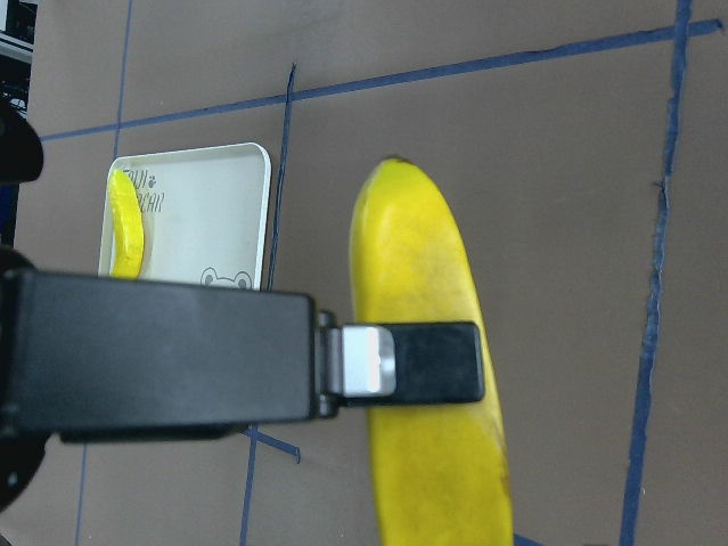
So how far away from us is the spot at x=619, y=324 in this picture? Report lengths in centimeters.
I'd say 38.7 cm.
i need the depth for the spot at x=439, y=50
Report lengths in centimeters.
That's 49.5 cm.
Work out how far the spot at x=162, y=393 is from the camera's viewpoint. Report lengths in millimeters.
Its depth is about 116 mm.
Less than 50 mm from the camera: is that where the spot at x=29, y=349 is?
No.
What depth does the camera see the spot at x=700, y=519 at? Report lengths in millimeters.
About 350 mm from the camera.
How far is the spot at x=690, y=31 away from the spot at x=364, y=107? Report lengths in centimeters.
Looks like 29.2 cm.
